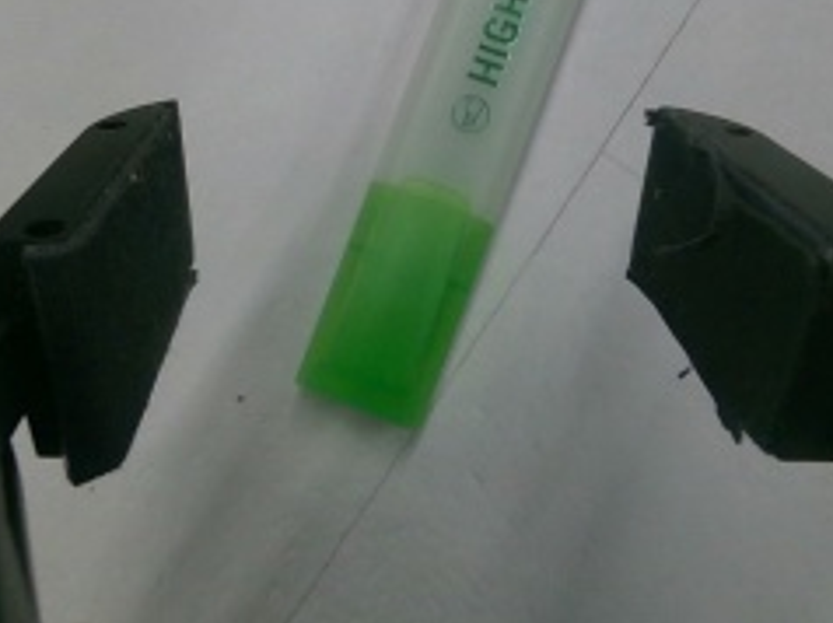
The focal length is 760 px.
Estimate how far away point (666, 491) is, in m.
0.140
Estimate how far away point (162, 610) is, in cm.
13.9
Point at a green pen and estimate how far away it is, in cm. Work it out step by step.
Pixel: (446, 162)
Endpoints: (407, 92), (528, 139)
Size in pixels = sqrt((528 - 407)**2 + (139 - 92)**2) = 130 px
True size ~ 2.4 cm
Distance = focal length * true size / size in pixels = 760 * 2.4 / 130 = 14.0 cm
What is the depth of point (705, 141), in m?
0.098
